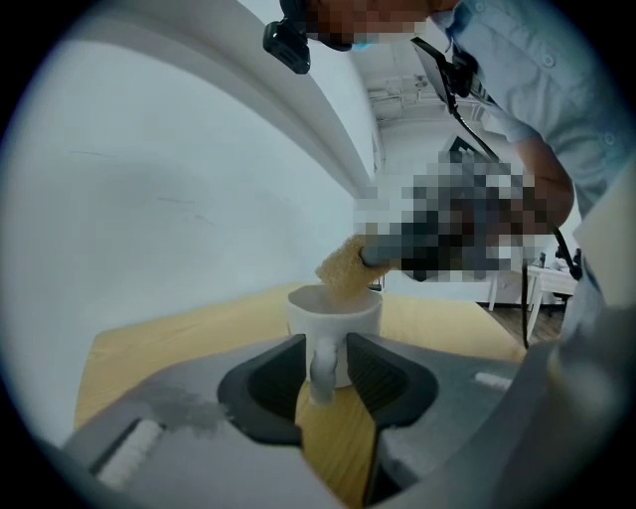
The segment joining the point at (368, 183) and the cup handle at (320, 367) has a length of 1.484 m.
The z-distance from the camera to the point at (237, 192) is 0.365 m.
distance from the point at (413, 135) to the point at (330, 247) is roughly 2.485 m
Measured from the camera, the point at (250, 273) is 0.436 m away.
